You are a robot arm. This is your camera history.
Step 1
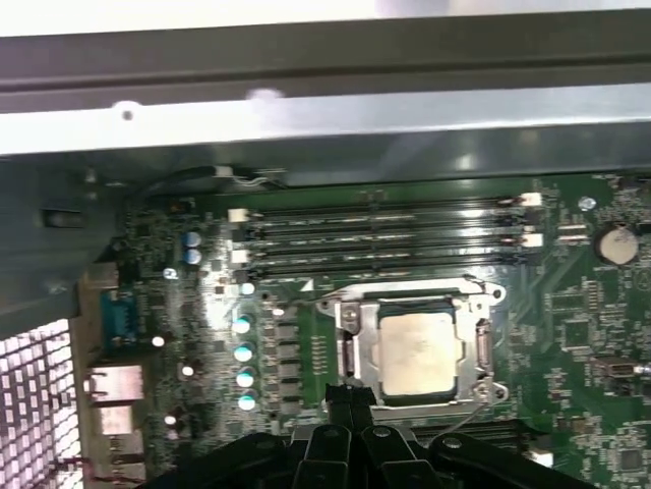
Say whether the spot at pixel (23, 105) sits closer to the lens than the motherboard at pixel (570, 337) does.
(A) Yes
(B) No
A
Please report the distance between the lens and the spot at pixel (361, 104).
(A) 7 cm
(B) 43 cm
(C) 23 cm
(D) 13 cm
A
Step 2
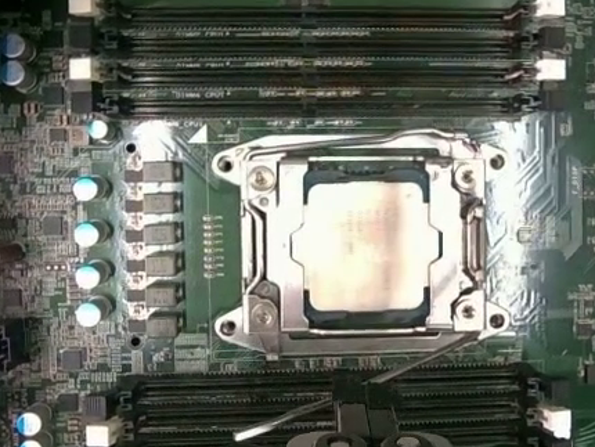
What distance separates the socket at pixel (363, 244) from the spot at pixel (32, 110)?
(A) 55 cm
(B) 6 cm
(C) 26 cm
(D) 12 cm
D
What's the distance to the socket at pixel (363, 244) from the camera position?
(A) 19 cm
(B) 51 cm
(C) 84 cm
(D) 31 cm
A
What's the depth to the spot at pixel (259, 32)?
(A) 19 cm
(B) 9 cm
A
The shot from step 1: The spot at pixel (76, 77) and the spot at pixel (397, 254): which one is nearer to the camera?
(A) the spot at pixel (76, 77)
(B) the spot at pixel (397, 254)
A
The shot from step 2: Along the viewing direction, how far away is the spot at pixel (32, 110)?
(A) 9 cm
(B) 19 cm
B
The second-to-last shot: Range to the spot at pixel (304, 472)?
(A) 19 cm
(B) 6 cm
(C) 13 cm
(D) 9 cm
D
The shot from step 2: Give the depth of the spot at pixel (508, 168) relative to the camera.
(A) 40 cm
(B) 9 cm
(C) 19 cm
C
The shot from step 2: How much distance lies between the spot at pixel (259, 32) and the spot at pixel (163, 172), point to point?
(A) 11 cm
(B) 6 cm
B
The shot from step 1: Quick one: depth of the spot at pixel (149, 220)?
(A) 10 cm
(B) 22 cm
B
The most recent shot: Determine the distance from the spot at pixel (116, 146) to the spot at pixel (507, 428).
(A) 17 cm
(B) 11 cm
A
